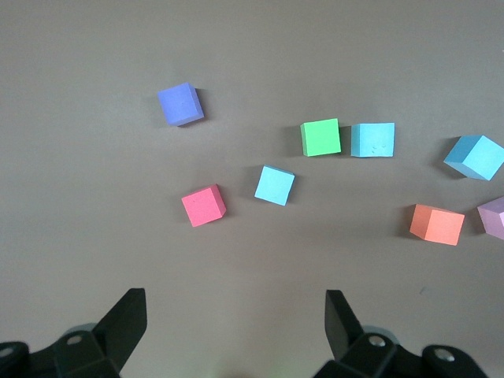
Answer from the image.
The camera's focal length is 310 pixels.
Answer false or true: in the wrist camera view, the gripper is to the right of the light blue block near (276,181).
false
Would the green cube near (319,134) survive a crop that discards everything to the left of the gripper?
yes
